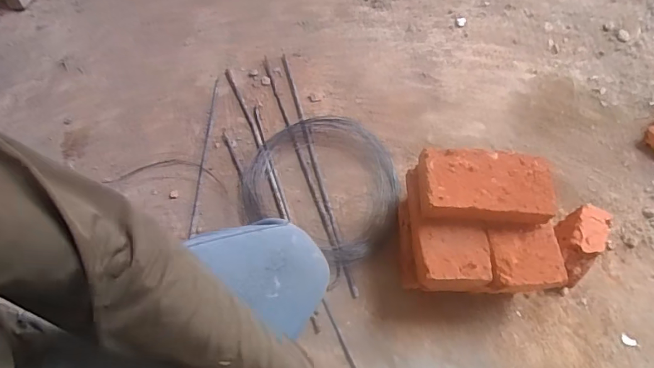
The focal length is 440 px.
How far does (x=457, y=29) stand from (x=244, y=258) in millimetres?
822

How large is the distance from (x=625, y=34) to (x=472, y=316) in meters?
0.808

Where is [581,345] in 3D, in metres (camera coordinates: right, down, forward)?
(0.434, 0.276, 0.752)

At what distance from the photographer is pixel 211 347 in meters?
0.389

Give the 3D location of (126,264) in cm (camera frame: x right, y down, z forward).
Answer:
(-16.6, 6.6, 36.6)

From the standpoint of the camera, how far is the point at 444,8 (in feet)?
3.545

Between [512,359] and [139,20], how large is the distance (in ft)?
3.458

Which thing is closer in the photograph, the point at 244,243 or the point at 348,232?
the point at 244,243

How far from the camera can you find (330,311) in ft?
2.452

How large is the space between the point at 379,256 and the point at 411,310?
0.108 metres

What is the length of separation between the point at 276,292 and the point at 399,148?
492 millimetres

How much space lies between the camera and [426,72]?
1.007 m

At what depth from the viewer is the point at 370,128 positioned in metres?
0.929

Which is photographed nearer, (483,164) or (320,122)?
(483,164)

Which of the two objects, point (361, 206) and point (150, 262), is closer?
point (150, 262)

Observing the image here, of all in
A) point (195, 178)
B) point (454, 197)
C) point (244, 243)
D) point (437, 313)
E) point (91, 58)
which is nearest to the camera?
point (244, 243)

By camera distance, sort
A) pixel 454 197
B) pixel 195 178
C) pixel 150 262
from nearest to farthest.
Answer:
pixel 150 262 < pixel 454 197 < pixel 195 178

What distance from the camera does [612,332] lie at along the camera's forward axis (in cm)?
76.1

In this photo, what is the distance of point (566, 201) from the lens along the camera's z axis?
0.886 meters

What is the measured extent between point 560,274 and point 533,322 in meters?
0.156

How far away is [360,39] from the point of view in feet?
3.366

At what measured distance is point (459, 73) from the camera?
3.335ft

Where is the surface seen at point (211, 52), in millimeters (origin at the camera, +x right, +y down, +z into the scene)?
(-260, -298, 998)
